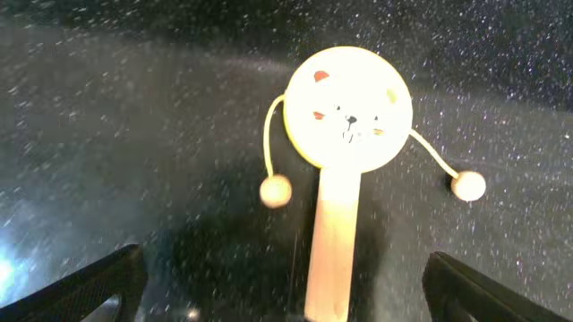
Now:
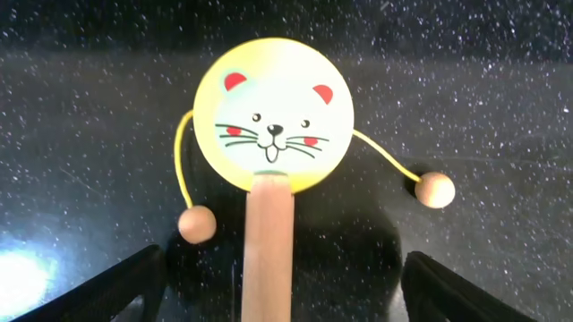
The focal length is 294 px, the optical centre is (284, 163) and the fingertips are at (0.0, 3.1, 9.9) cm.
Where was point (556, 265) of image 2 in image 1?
[556, 261]
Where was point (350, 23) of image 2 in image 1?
[408, 46]
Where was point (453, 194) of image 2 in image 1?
[482, 190]
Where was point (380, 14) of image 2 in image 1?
[431, 42]
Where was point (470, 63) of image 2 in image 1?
[497, 90]
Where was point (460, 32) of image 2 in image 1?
[491, 65]
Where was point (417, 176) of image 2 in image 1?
[456, 173]
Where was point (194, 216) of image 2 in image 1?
[277, 184]
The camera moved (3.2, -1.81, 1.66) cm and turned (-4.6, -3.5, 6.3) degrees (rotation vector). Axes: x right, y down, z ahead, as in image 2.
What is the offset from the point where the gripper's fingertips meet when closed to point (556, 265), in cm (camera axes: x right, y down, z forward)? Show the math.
Match in image 1: (556, 261)
Lens distortion: small
With the camera's turn undone = (556, 261) rotated by (4.6, 3.5, -6.3) degrees = (594, 208)
Disparity in y = 208 - 265 = -57 px
Pixels from centre = 208 - 163 = 45 px
Depth = (focal length · move down - pixels from centre · move ahead) / disparity = (294 · (-1.81) - 45 · 1.66) / (-57) = (-532.14 - 74.7) / (-57) = -606.84 / (-57) = 10.6 cm
Right of the camera = (x - centre x) · depth / focal length = (556 - 284) · 10.6 / 294 = 9.8 cm
Down from the camera = (y - centre y) · depth / focal length = (265 - 163) · 10.6 / 294 = 3.7 cm
From the fingertips = (right, down, depth) - fingertips = (9.8, 3.7, 10.6) - (0.0, 3.1, 9.9) = (9.8, 0.6, 0.7) cm
Is that point where the fingertips would close? no
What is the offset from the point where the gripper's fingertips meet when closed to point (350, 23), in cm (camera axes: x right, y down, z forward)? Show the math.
Match in image 1: (408, 46)
Lens distortion: small
With the camera's turn undone = (408, 46) rotated by (4.6, 3.5, -6.3) degrees = (419, -1)
Disparity in x = 419 - 350 = 69 px
Pixels from centre = 419 - 284 = 135 px
Depth = (focal length · move right - pixels from centre · move ahead) / disparity = (294 · 3.2 - 135 · 1.66) / 69 = (940.8 - 224.1) / 69 = 716.7 / 69 = 10.4 cm
Right of the camera = (x - centre x) · depth / focal length = (350 - 284) · 10.4 / 294 = 2.3 cm
Down from the camera = (y - centre y) · depth / focal length = (23 - 163) · 10.4 / 294 = -5.0 cm
From the fingertips = (right, down, depth) - fingertips = (2.3, -5.0, 10.4) - (0.0, 3.1, 9.9) = (2.3, -8.1, 0.5) cm
Is that point where the fingertips would close? no
